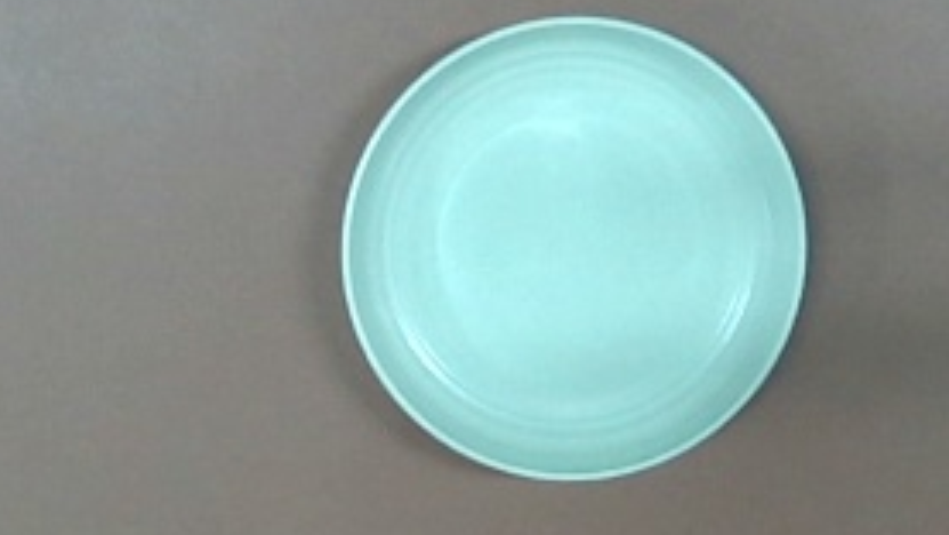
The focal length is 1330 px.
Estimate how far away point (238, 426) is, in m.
0.55
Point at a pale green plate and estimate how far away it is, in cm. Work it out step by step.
Pixel: (573, 224)
Endpoints: (573, 18), (573, 478)
Apparent size = 478 - 18 = 460 px
Actual size ≈ 18.1 cm
Depth = focal length × actual size / apparent size = 1330 × 18.1 / 460 = 52.3 cm
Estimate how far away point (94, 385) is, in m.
0.54
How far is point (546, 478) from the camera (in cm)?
53.5
